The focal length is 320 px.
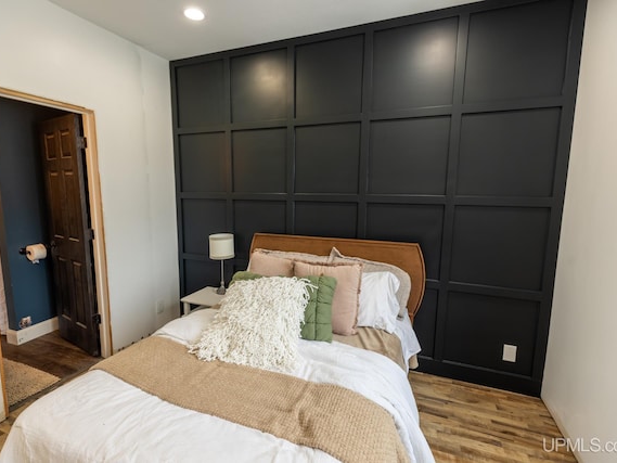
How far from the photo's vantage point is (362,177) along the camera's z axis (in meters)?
2.62

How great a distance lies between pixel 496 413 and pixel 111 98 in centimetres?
380

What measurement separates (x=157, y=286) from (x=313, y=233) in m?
1.73

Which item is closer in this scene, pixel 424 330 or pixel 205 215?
pixel 424 330

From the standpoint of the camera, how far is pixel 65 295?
3.02m

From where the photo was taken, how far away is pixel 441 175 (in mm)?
2440

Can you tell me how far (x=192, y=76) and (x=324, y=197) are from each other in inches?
72.0

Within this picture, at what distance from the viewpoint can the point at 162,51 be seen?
2.92 m

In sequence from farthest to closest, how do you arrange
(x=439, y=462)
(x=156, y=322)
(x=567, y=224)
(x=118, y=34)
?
(x=156, y=322) → (x=118, y=34) → (x=567, y=224) → (x=439, y=462)

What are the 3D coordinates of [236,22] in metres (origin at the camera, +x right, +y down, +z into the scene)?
(-0.56, -1.61, 2.43)

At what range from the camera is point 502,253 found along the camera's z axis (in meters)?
2.37

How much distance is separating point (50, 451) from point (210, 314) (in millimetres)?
1049

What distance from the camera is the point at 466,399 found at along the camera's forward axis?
2.34m

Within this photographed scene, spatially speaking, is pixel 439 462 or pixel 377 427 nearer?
pixel 377 427

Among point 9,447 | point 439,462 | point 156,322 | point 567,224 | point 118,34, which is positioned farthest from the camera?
point 156,322

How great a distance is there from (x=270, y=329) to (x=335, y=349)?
364 mm

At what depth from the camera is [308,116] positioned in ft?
8.93

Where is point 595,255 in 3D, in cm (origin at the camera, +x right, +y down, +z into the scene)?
(157, 13, 181)

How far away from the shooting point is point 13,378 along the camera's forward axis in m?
2.40

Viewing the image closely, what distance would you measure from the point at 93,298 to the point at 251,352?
195cm

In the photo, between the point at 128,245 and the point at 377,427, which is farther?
the point at 128,245

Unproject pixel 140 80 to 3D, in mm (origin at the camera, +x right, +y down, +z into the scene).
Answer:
(-1558, -1394, 2874)

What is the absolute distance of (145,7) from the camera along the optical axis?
86.7 inches
